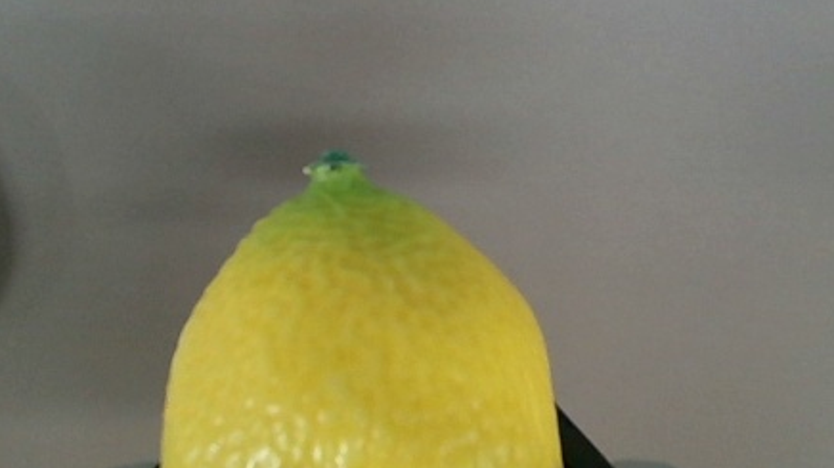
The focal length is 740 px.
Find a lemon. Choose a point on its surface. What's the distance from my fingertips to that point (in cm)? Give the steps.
Where the fingertips would meet: at (395, 405), depth ≈ 16.4 cm
Lemon: at (360, 430), depth ≈ 9.7 cm
Ahead = object depth - fingertip depth = 9.7 - 16.4 = -6.7 cm
Right of the fingertips ≈ 0.0 cm
Down from the fingertips ≈ -2.1 cm
Straight-line distance = √(ahead² + right² + down²) = √((-6.7)² + 0.0² + (-2.1)²) = 7.0 cm
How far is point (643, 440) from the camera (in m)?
0.45
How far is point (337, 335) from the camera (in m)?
0.10
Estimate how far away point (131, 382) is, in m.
0.44
